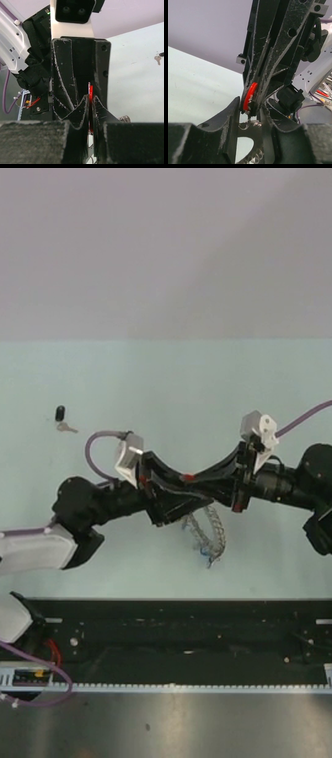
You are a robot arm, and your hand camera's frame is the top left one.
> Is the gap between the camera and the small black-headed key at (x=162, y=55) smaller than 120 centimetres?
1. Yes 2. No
1
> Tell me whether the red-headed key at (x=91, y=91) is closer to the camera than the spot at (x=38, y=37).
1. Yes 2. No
1
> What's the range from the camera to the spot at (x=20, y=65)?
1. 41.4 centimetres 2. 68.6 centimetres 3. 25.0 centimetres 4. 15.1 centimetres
1
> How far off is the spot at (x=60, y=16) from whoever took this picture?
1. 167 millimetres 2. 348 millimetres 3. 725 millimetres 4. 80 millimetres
1
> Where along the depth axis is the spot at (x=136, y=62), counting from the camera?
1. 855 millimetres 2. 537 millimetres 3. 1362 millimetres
2
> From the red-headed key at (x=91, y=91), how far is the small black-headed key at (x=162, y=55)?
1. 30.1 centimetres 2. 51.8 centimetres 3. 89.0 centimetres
2
